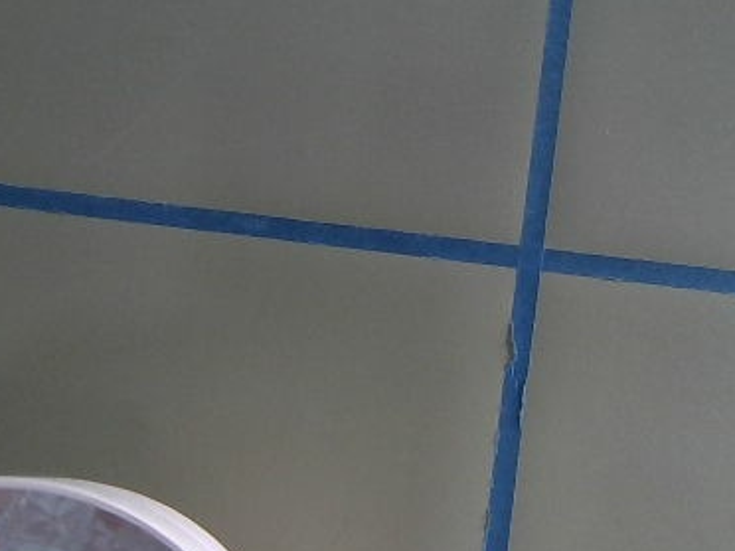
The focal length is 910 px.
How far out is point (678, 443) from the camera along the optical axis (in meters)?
0.38

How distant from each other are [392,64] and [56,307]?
0.18m

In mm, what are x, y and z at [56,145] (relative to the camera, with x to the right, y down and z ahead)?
(-140, -59, 424)

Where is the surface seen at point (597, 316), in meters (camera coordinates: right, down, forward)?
(0.098, 0.018, 0.384)

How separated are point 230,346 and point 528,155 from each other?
15.4 centimetres

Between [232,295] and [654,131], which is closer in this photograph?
[654,131]

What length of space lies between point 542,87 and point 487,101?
25 millimetres

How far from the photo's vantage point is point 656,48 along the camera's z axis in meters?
0.38

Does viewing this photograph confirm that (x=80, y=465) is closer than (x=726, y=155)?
No

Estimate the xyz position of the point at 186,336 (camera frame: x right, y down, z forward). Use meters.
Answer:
(-0.078, 0.026, 0.412)

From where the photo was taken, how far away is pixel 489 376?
15.39 inches

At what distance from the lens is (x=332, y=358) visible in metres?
0.40

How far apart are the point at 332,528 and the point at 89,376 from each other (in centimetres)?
12.5

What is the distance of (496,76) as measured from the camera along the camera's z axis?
1.287ft

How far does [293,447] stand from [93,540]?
3.38 inches

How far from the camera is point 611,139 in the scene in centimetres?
38.4

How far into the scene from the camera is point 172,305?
1.357 feet

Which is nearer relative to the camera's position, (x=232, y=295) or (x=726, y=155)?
(x=726, y=155)

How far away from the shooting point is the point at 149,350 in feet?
1.36

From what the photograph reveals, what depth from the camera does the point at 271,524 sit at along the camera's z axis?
0.40 m

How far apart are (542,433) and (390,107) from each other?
15.5 cm
